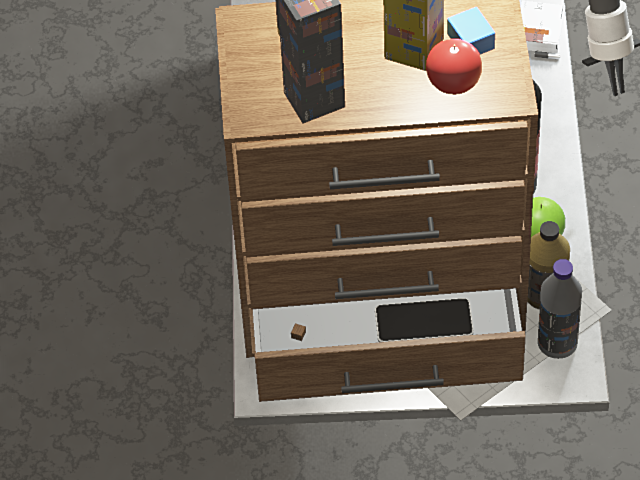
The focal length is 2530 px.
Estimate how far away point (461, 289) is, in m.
3.930
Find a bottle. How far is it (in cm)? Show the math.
Position in the image: (559, 312)
Edge pixels: (540, 307), (580, 310)
Apparent span = √((580 − 540)² + (310 − 307)²) = 40 px
Real span ≈ 6.2 cm
Depth = focal length × real span ÷ apparent span = 2530 × 6.2 ÷ 40 = 392.1 cm
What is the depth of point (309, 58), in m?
3.514
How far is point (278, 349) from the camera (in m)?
4.051
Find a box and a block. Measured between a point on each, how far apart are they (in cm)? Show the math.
Box: at (312, 56), depth ≈ 351.4 cm
Block: at (472, 30), depth ≈ 366.5 cm
Gap across the image ≈ 23.7 cm
Depth gap = 366.5 − 351.4 = 15.1 cm
Total distance = √(gap across the image² + depth gap²) = √(23.7² + 15.1²) = 28.1 cm
